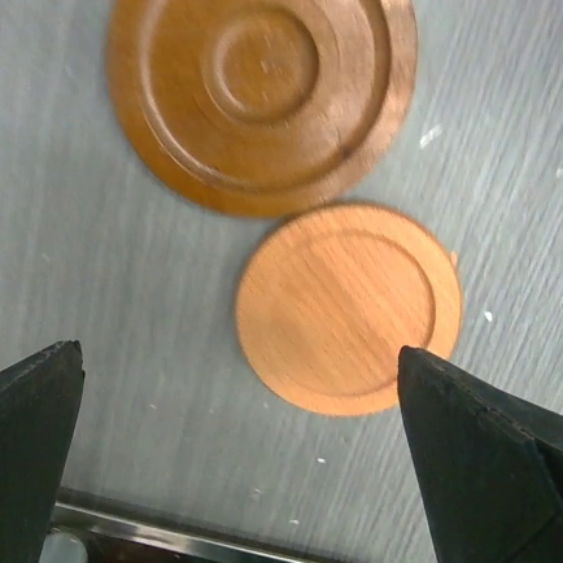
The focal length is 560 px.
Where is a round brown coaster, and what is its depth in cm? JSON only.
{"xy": [261, 60], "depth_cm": 20.1}
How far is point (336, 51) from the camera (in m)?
0.20
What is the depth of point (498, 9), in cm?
19.8
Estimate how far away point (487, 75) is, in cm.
20.5
